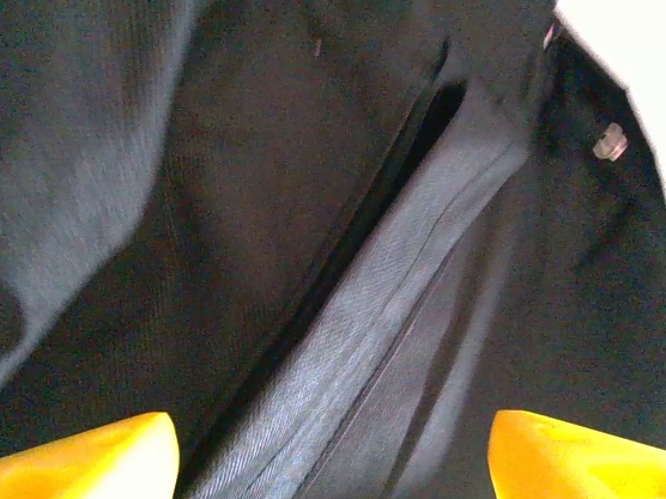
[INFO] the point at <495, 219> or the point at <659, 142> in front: The point at <495, 219>
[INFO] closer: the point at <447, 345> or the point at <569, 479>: The point at <569, 479>
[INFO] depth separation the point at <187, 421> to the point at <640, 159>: 10.6 cm
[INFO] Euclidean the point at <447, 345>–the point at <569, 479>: 10.4 cm
